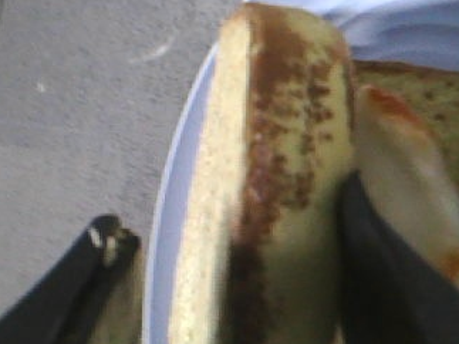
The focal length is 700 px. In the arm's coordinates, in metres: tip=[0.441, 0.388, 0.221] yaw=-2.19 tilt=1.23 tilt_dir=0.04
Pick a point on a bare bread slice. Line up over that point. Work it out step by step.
Bare bread slice: at (253, 319)
Spot straight below the gripper: (236, 263)
Offset right in the picture ≈ 0.009 m
Offset up in the picture ≈ -0.009 m
Picture right, in the arm's axes = (cos(yaw), sin(yaw)) = (cos(-2.19), sin(-2.19)) = (-0.580, -0.814)
Picture up, in the arm's axes = (-sin(yaw), cos(yaw)) = (0.814, -0.580)
Move = offset right * picture right + offset up * picture up = 0.009 * (-0.580, -0.814) + (-0.009) * (0.814, -0.580) = (-0.013, -0.002) m
Goal = tip + move = (0.441, 0.388) + (-0.013, -0.002) = (0.428, 0.386) m
Distance to move = sqrt((-0.013)^2 + (-0.002)^2) = 0.013 m
Lined up before moving (within 0.02 m)? 0.013 < 0.02, so yes
